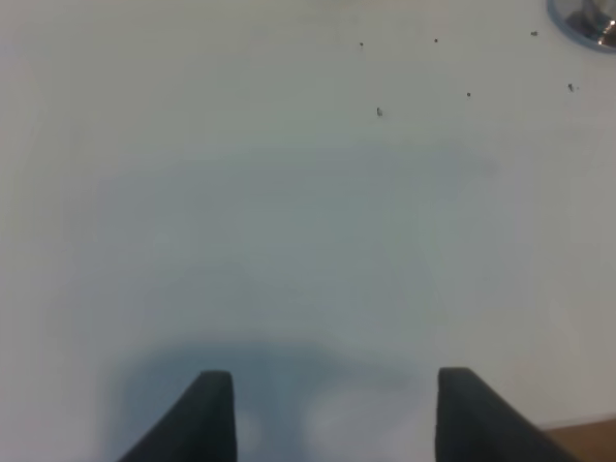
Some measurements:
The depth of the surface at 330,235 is 38 centimetres.
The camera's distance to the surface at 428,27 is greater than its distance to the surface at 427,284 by 9 centimetres.
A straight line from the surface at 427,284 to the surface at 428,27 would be 21 centimetres long.
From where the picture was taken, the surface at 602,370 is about 36 centimetres away.
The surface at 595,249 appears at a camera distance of 39 centimetres.
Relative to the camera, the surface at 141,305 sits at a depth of 36 centimetres.
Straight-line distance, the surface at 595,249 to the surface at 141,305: 28 centimetres.
